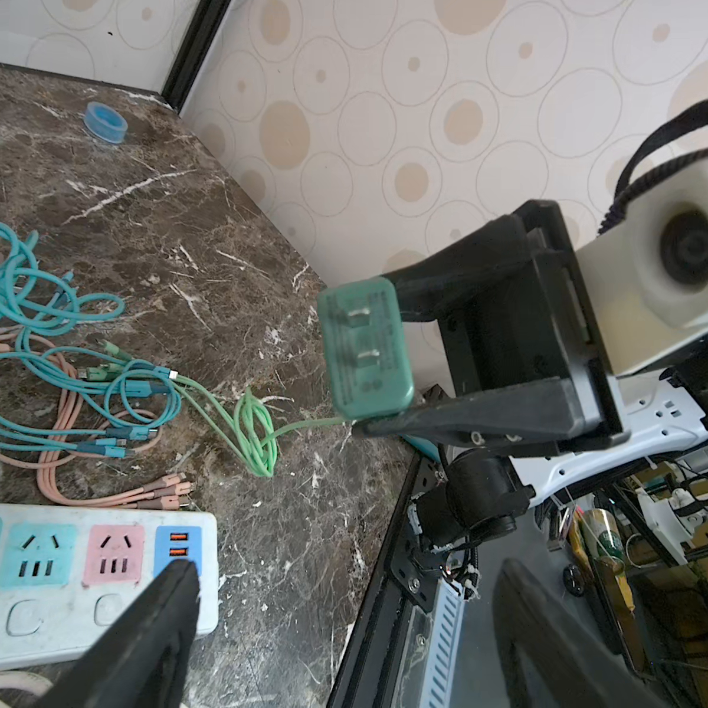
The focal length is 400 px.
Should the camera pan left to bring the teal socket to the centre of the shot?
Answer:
Yes.
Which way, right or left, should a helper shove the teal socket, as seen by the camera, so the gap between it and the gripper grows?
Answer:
Left.
